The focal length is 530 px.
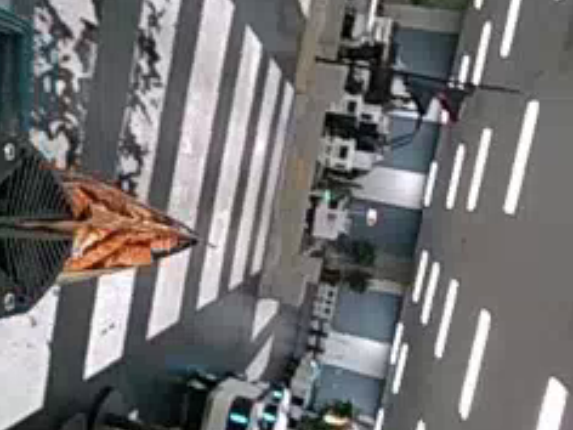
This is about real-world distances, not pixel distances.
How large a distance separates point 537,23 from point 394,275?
868.4cm

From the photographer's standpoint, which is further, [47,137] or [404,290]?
[404,290]

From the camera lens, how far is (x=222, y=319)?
5.060 m

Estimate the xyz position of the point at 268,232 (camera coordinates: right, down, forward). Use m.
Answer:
(-0.242, 0.212, 6.572)

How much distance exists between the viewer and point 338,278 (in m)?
14.593

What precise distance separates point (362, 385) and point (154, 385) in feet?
38.007

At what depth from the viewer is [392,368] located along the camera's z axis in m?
13.692

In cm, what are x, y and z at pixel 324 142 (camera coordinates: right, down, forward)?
(60.9, -122.8, 901.0)

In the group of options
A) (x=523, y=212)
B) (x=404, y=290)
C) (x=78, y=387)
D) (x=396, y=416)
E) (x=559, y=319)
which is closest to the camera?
(x=78, y=387)

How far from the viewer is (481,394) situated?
18.664ft

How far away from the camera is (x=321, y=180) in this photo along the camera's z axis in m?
9.806

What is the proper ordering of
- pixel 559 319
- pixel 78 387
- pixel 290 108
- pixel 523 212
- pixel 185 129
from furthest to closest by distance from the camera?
pixel 290 108 → pixel 523 212 → pixel 559 319 → pixel 185 129 → pixel 78 387

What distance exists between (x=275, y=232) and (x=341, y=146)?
2.807 metres

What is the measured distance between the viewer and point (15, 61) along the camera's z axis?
0.379 metres

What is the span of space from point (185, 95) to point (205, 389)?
242.3 cm

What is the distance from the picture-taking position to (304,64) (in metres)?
6.304

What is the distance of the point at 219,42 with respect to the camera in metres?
3.434

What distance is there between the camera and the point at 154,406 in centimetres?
358.0

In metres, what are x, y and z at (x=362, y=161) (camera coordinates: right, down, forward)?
(1.367, -0.976, 9.821)

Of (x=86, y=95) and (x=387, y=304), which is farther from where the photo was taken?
(x=387, y=304)

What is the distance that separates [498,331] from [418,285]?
6.950 metres

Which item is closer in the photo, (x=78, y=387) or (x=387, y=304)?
(x=78, y=387)

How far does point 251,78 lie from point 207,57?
1.143 m
